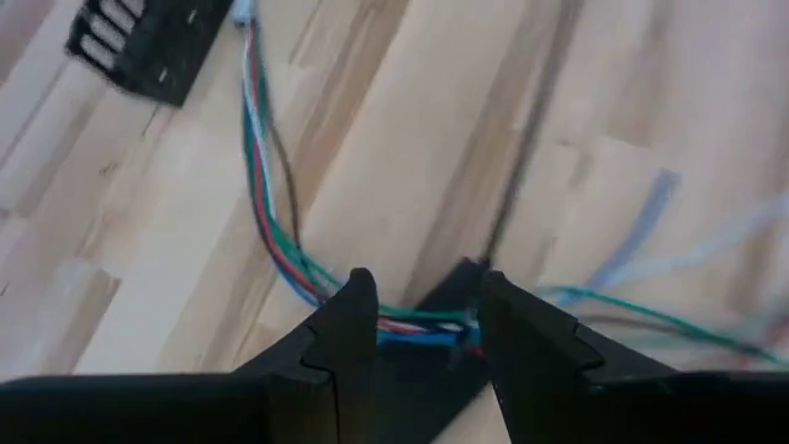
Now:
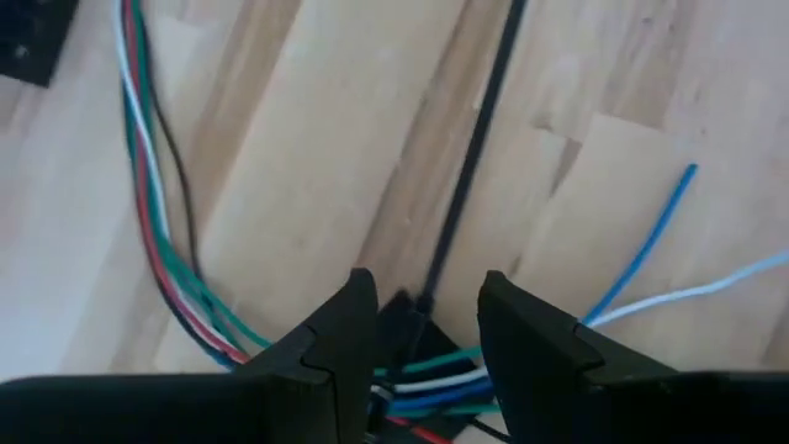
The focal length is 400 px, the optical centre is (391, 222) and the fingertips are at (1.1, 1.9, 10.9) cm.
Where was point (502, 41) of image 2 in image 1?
[541, 84]
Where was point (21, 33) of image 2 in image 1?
[172, 66]
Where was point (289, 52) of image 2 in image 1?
[376, 87]
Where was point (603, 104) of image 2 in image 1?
[607, 130]
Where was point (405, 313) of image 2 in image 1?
[469, 272]
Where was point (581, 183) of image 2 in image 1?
[594, 182]
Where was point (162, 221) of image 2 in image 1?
[270, 207]
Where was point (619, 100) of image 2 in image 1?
[618, 128]
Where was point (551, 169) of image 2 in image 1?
[572, 173]
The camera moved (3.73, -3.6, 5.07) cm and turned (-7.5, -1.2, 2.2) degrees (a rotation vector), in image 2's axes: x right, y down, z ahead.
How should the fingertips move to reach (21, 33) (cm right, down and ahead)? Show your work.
Same point in image 1: (172, 66)
Lens distortion: small
Corrected for the turn = (172, 66) rotated by (7.5, 1.2, -2.2) degrees = (163, 13)
Disparity in x = 163 - 21 = 142 px
Pixels from centre = 163 - 391 = -228 px
Depth = (focal length * move right - pixels from centre * move ahead) / disparity = (400 * 3.73 - (-228) * 5.07) / 142 = (1492 - (-1155.96)) / 142 = 2647.96 / 142 = 18.6 cm
Right of the camera: about -17.4 cm
Down from the camera: about -8.9 cm
Offset = (right, down, depth) - fingertips = (-17.4, -8.9, 18.6) - (1.1, 1.9, 10.9) = (-18.5, -10.8, 7.7) cm
Between the fingers? no
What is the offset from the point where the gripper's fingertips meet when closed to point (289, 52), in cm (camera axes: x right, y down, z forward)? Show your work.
Same point in image 1: (376, 87)
Lens distortion: small
Corrected for the turn = (376, 87) rotated by (7.5, 1.2, -2.2) degrees = (377, 26)
Disparity in x = 377 - 289 = 88 px
Pixels from centre = 377 - 391 = -14 px
Depth = (focal length * move right - pixels from centre * move ahead) / disparity = (400 * 3.73 - (-14) * 5.07) / 88 = (1492 - (-70.98)) / 88 = 1562.98 / 88 = 17.8 cm
Right of the camera = (x - centre x) * depth / focal length = (289 - 391) * 17.8 / 400 = -4.5 cm
Down from the camera = (y - centre y) * depth / focal length = (52 - 222) * 17.8 / 400 = -7.6 cm
Offset = (right, down, depth) - fingertips = (-4.5, -7.6, 17.8) - (1.1, 1.9, 10.9) = (-5.6, -9.5, 6.9) cm
Between the fingers? no
